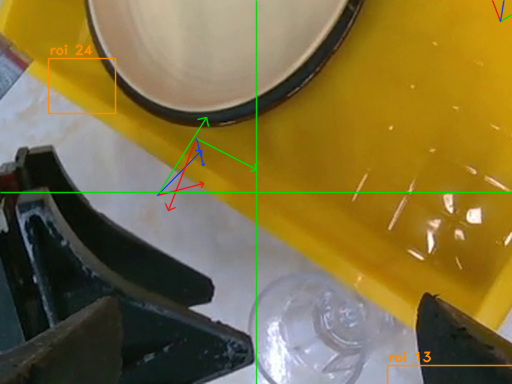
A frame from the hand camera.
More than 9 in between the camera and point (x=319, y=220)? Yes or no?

Yes

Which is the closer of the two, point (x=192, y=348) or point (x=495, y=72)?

Point (x=192, y=348)

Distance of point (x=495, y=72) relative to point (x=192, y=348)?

About 8.2 in

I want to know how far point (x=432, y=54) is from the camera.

About 12.4 in

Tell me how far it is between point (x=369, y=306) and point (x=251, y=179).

About 4.0 in

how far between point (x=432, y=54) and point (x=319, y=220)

About 4.3 in

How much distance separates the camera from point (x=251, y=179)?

About 13.1 in

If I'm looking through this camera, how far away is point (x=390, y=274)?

About 10.9 in

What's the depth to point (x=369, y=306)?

About 13.1 in

